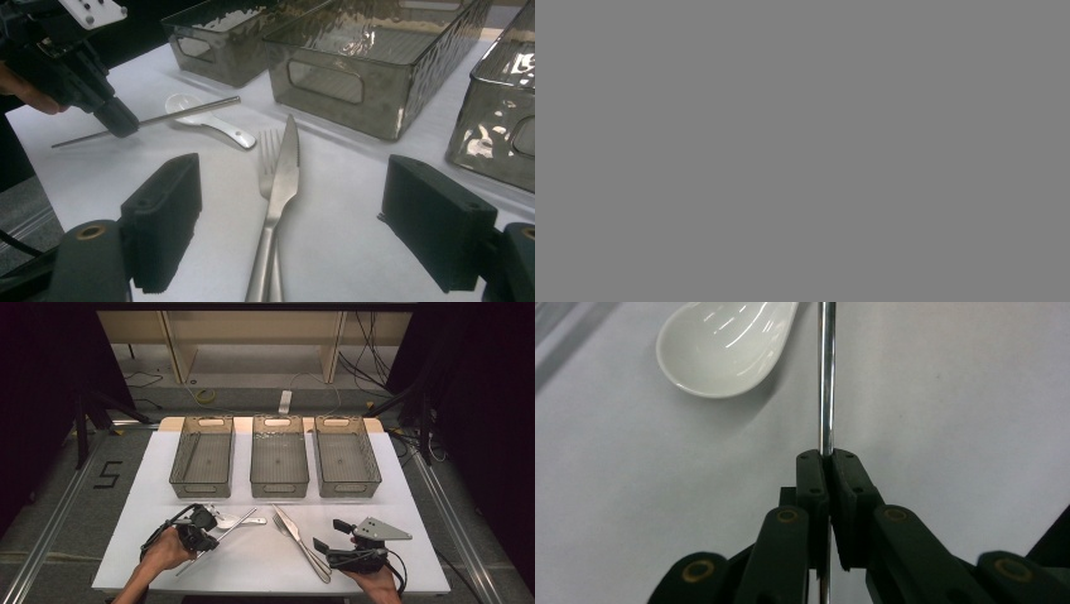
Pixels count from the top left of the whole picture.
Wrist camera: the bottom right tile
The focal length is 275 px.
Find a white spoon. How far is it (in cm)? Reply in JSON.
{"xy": [724, 344], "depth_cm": 12.3}
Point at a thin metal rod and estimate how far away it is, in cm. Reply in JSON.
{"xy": [826, 377], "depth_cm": 8.7}
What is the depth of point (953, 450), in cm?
12.8
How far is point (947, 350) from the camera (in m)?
0.13
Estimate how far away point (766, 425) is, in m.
0.12
